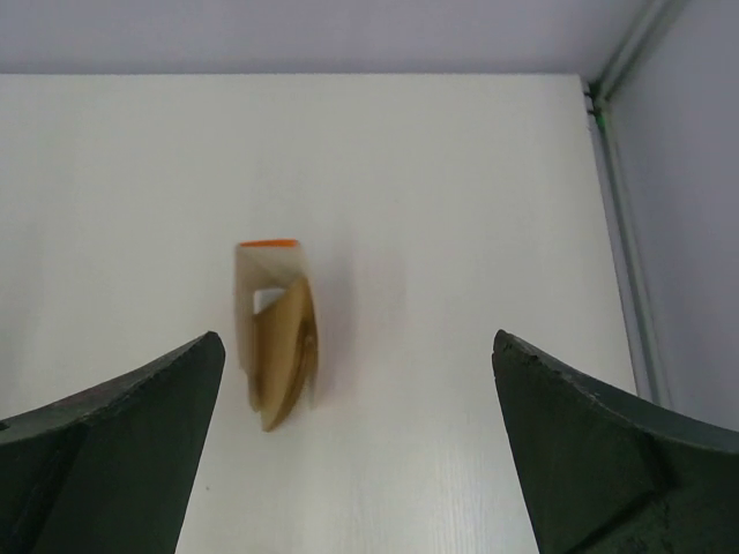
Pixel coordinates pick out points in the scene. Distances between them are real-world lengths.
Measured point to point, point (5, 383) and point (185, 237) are 0.233 metres apart.
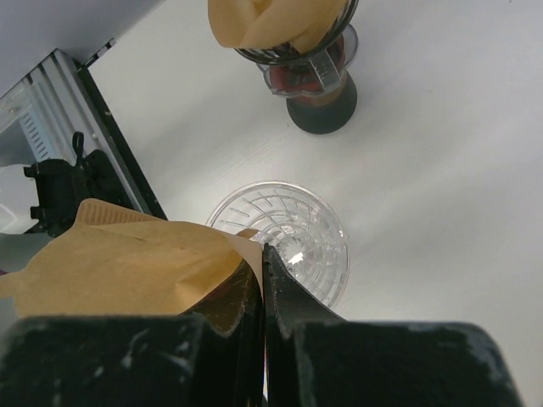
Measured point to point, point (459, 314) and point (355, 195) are 0.179 metres apart.
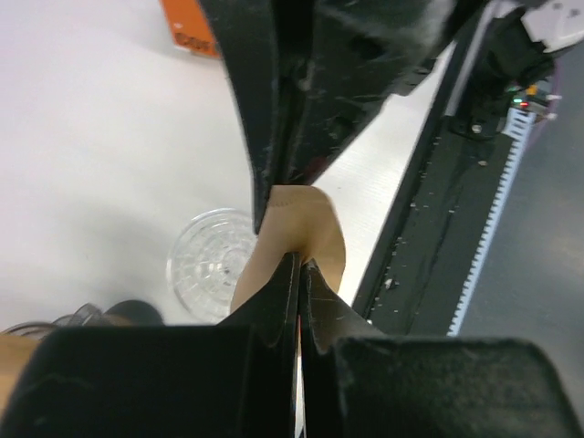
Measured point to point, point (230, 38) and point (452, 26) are 0.063 metres apart.
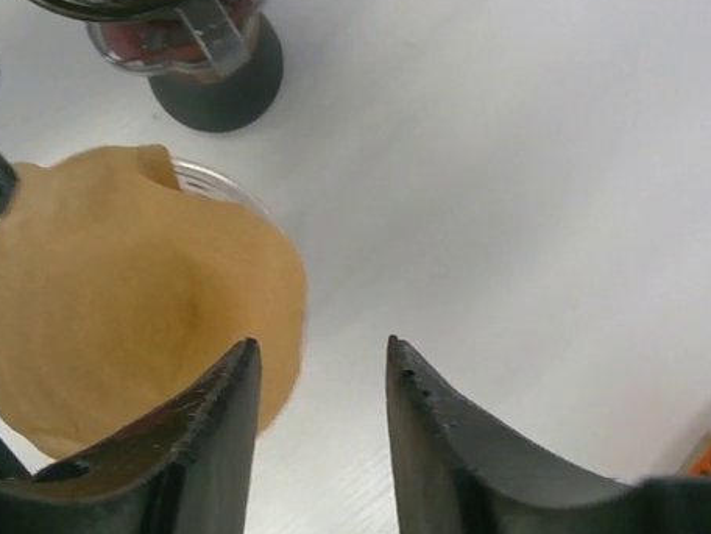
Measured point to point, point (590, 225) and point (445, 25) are 0.169 metres apart.
